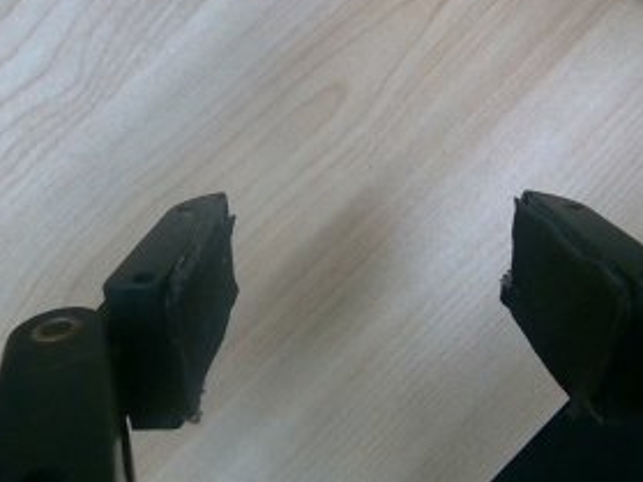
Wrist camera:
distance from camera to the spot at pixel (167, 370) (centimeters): 8
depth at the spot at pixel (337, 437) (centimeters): 16
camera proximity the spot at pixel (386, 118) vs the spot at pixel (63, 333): spot at pixel (63, 333)
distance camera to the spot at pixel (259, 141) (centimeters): 16
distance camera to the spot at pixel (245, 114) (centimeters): 16
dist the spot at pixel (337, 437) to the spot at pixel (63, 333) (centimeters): 11
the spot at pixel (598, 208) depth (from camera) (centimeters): 16
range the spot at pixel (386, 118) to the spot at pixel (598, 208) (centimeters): 8
